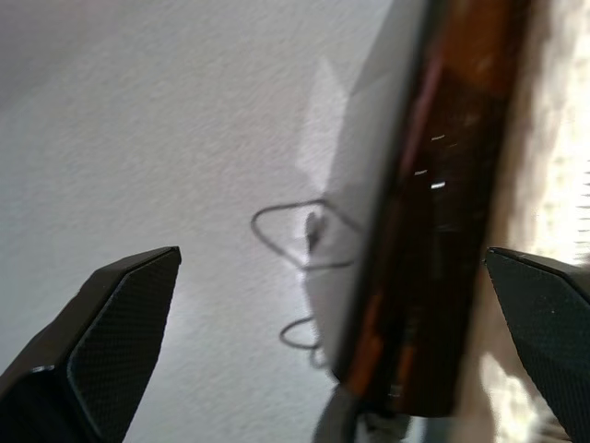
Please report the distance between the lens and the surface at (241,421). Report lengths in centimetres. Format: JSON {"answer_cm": 51.4}
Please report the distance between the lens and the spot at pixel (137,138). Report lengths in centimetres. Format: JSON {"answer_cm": 52.5}
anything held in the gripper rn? no, nothing between the fingers
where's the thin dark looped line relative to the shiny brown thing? It's just to the left of the shiny brown thing, over the pale grey surface.
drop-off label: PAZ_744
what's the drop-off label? The drop-off label is PAZ_744.
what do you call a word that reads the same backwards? a palindrome
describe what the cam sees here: A blurry close-up of a pale grey speckled surface with thin dark loops, a glossy dark brown object, a beige area on the right, and black textured gripper fingers at both sides.
